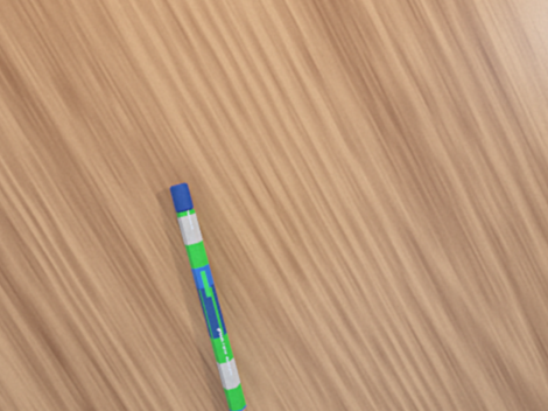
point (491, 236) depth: 0.25 metres
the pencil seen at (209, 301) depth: 0.23 metres
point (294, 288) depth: 0.24 metres
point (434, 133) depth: 0.24 metres
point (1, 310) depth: 0.24 metres
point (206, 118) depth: 0.23 metres
